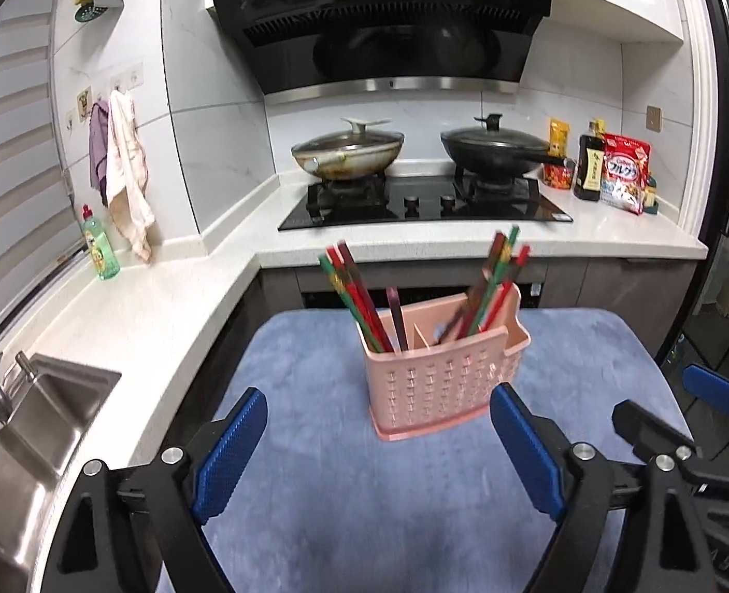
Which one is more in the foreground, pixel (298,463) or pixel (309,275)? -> pixel (298,463)
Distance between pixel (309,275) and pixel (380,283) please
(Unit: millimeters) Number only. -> 162
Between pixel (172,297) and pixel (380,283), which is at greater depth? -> pixel (380,283)
